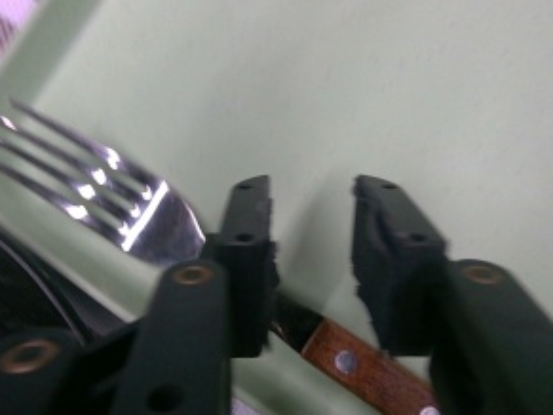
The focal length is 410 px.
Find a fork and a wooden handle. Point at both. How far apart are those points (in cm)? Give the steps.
Fork: pixel (114, 197), depth ≈ 12.9 cm
Wooden handle: pixel (384, 385), depth ≈ 11.5 cm
Offset in the image plane ≈ 9.7 cm
Depth offset = 12.9 - 11.5 = 1.4 cm
Distance = √(offset in the image plane² + depth offset²) = √(9.7² + 1.4²) = 9.8 cm
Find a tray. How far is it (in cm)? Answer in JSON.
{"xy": [504, 103], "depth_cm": 12.7}
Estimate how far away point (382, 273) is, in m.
0.084
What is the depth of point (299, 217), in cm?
12.7
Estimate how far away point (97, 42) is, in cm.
13.4
